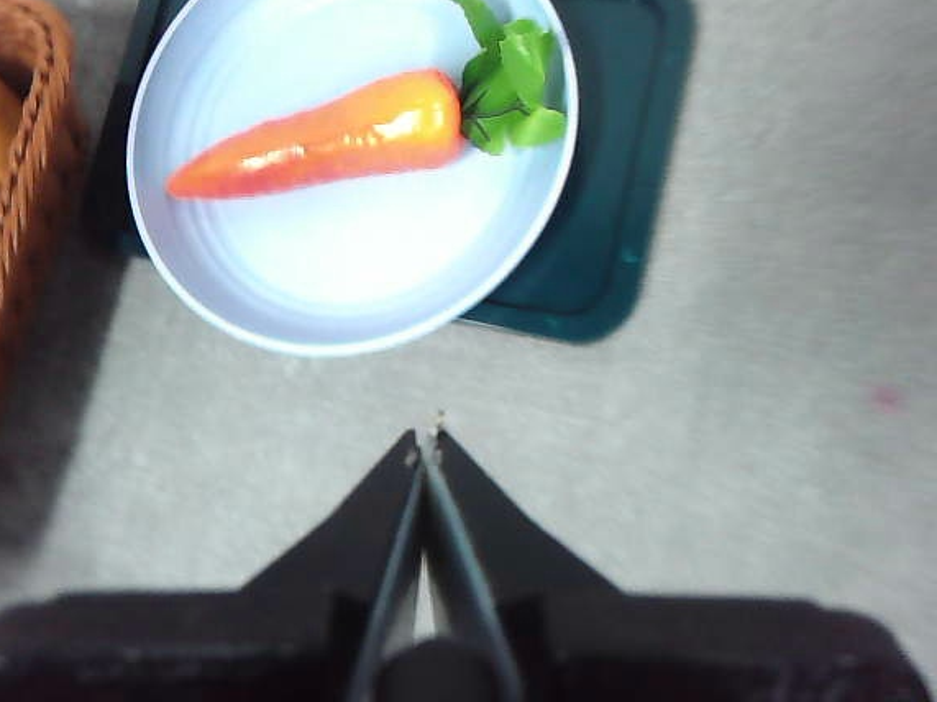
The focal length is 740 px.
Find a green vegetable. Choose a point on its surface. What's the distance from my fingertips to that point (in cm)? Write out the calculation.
Where the fingertips would meet: pixel (430, 483), depth: about 12.3 cm
Green vegetable: pixel (504, 77), depth: about 28.5 cm
Ahead = object depth - fingertip depth = 28.5 - 12.3 = 16.2 cm
Right of the fingertips: about 3.0 cm
Down from the fingertips: about -11.7 cm
Straight-line distance = sqrt(ahead^2 + right^2 + down^2) = sqrt(16.2^2 + 3.0^2 + (-11.7)^2) = 20.2 cm
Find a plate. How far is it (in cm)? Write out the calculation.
Location: (355, 266)
Edge pixels: (128, 134), (573, 134)
Apparent span = 573 - 128 = 445 px
Real span: about 19.4 cm
Depth = focal length * real span / apparent span = 740 * 19.4 / 445 = 32.3 cm
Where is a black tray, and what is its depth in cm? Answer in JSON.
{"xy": [570, 291], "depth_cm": 30.4}
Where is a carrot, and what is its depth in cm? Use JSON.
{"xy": [396, 123], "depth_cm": 29.0}
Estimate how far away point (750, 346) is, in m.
0.289
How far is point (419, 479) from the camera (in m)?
0.109
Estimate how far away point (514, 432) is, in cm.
30.7
